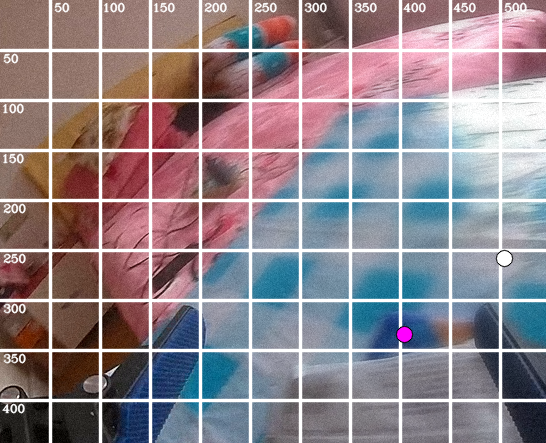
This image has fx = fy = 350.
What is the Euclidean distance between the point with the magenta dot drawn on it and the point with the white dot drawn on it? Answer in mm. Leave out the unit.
89
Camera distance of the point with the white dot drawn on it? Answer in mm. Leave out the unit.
195
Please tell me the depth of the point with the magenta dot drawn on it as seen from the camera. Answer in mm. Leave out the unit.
182
